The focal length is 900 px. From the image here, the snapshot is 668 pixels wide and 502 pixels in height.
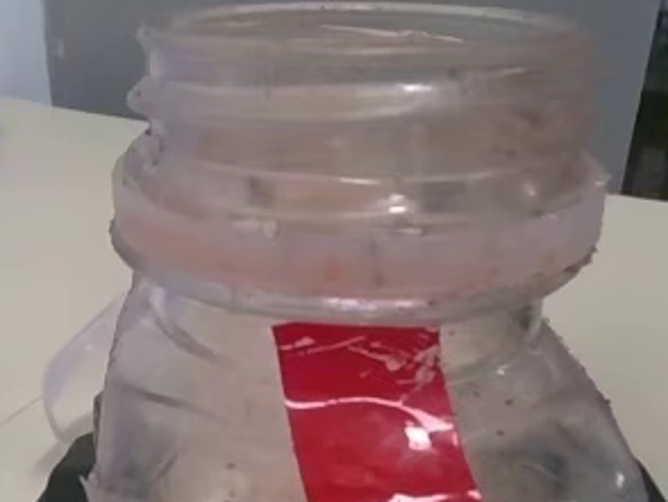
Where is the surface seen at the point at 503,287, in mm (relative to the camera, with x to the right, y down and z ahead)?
(12, 3, 65)

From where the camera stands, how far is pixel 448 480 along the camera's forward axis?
6.0 centimetres

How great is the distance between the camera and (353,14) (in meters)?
0.070

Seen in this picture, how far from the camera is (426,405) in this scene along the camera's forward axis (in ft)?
0.208

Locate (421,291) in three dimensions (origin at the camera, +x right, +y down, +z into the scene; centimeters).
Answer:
(0.6, 0.3, 6.4)

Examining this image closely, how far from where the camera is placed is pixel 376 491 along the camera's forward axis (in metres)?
0.059

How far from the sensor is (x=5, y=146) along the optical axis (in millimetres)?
676

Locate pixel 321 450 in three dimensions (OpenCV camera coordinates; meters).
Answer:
(-0.001, 0.014, 0.061)

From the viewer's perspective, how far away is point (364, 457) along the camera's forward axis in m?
0.061

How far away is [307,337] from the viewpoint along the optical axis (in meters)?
0.065

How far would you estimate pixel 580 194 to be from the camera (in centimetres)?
6.7

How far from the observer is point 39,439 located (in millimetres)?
326
